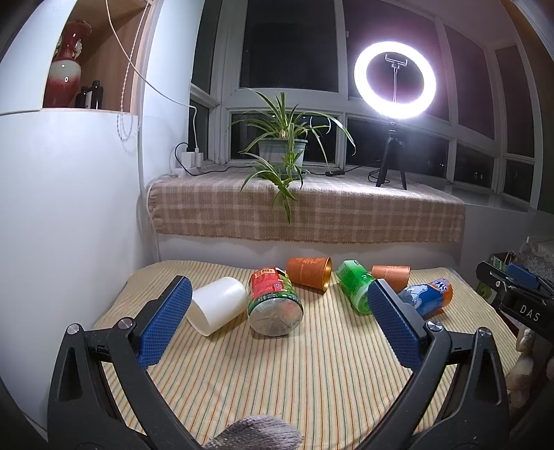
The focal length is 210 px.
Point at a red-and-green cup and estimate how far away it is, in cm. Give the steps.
Pixel: (274, 305)
Edge pixels: (248, 302), (301, 302)
Apparent size = 301 − 248 = 53 px
Actual size ≈ 7.7 cm
Depth = focal length × actual size / apparent size = 210 × 7.7 / 53 = 30.5 cm
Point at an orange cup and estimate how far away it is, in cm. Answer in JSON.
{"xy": [310, 273], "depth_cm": 41.2}
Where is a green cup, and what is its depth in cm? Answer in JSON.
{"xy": [355, 287], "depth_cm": 36.5}
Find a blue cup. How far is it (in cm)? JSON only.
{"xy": [428, 298], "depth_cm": 30.0}
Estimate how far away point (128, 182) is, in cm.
44.3
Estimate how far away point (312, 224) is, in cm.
50.9
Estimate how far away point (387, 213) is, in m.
0.492
